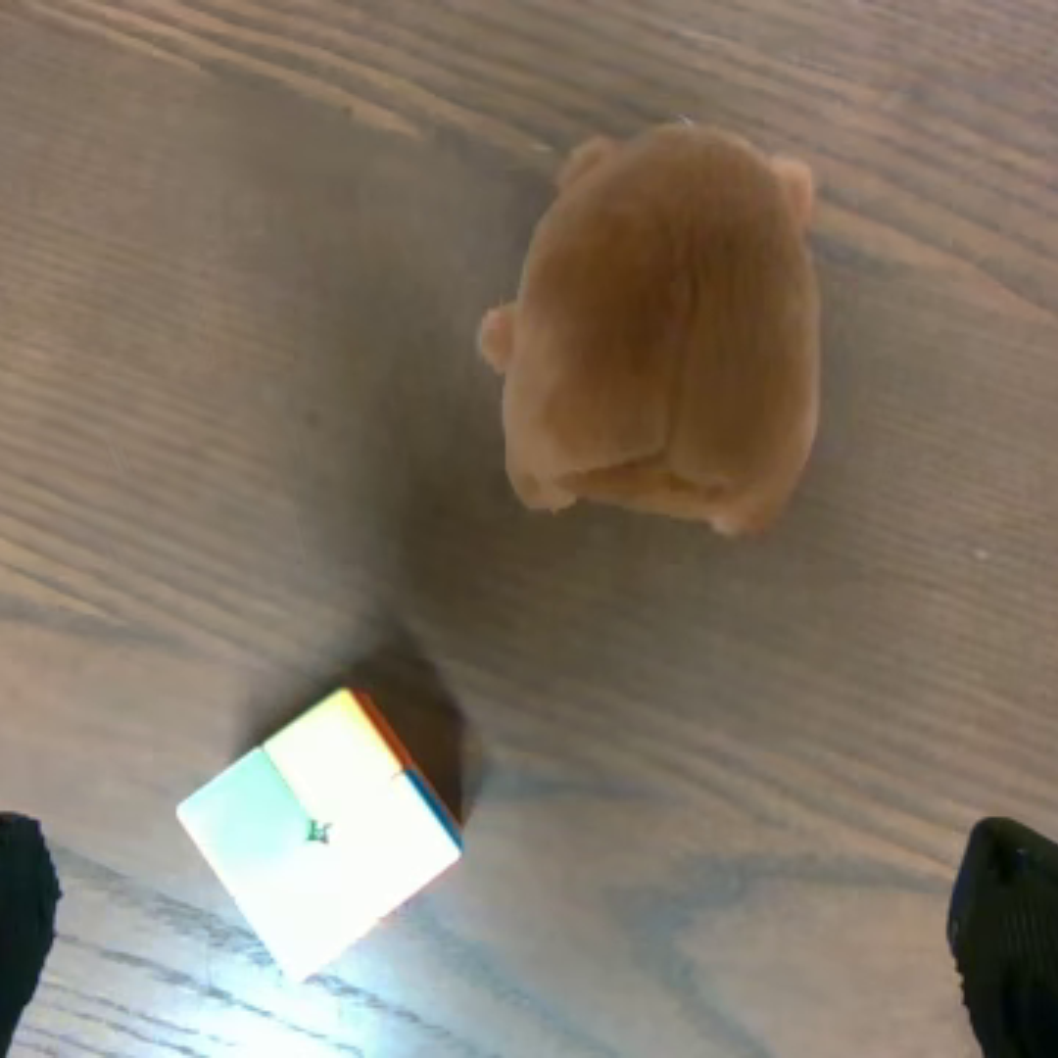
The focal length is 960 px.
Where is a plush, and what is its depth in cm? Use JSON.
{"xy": [648, 342], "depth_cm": 22.8}
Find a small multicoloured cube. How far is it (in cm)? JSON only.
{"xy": [321, 827], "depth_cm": 22.4}
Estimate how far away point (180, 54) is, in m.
0.322
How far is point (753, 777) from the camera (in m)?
0.281
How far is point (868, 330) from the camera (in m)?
0.311
